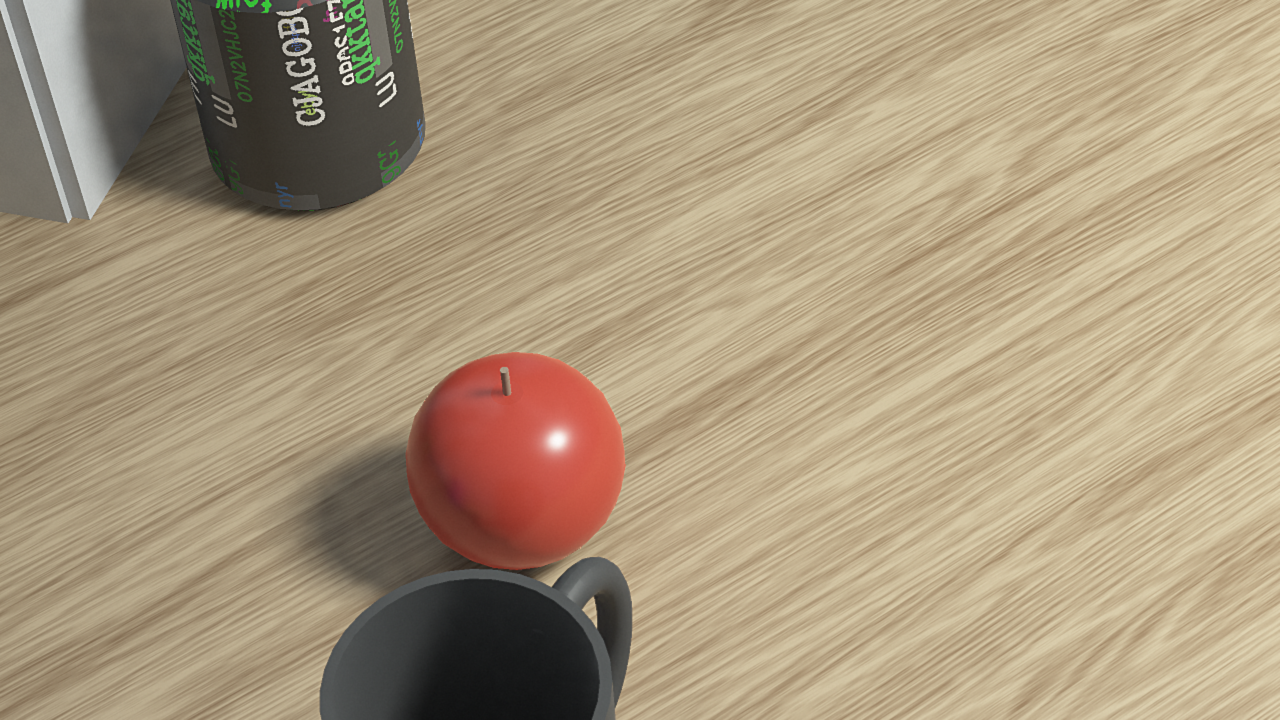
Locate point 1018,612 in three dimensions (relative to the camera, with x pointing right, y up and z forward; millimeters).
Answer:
(116, -77, 685)

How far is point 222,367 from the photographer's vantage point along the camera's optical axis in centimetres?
76.9

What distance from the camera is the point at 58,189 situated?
81.0 centimetres

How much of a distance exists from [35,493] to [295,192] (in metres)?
0.146

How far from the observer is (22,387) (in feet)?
2.515

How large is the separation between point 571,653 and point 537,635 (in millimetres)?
11

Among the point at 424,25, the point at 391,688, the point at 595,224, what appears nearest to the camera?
the point at 391,688

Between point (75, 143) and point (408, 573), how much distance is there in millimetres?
216

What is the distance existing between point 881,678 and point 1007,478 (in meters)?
0.089

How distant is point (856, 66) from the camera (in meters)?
0.863

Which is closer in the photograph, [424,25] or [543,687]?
[543,687]

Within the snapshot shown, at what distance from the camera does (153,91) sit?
2.804ft

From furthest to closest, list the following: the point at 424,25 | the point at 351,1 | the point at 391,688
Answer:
the point at 424,25
the point at 351,1
the point at 391,688

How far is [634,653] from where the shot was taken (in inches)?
26.81

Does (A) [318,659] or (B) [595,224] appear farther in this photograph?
(B) [595,224]

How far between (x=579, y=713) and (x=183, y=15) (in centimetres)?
30.8

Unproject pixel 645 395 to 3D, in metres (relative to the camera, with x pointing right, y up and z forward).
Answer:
(0.002, -0.012, 0.752)

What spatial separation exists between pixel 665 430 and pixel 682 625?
0.079 meters

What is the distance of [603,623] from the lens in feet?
2.026

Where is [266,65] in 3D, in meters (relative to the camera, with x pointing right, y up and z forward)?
(-0.127, 0.100, 0.763)

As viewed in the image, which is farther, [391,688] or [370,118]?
[370,118]

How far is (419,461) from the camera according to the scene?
67.6 centimetres

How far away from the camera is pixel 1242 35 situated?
0.866 metres
